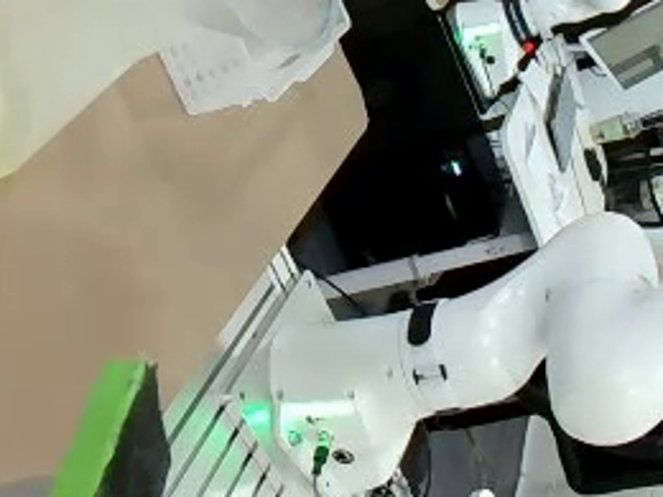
Compare the depth of point (401, 11) and point (240, 457); which is closer to the camera?
1: point (240, 457)
2: point (401, 11)
=> 1
Compare the depth of point (549, 465) and point (618, 299); which is closer to the camera?
1: point (618, 299)
2: point (549, 465)
=> 1
Compare the depth of point (77, 291) and point (462, 330); which is closer to the camera?
1: point (462, 330)
2: point (77, 291)
=> 2
